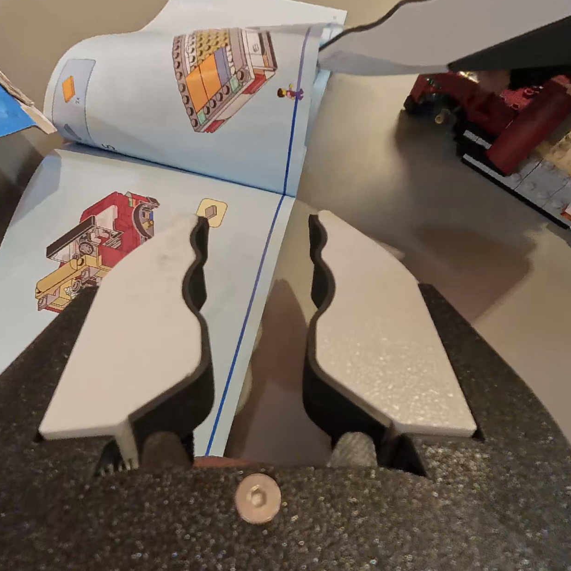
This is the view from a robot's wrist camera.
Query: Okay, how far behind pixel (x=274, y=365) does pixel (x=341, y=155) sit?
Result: 0.043 m
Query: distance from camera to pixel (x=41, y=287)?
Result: 0.162 m
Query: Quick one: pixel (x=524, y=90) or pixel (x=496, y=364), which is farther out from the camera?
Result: pixel (x=524, y=90)
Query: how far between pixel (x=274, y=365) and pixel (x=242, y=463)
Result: 0.039 m
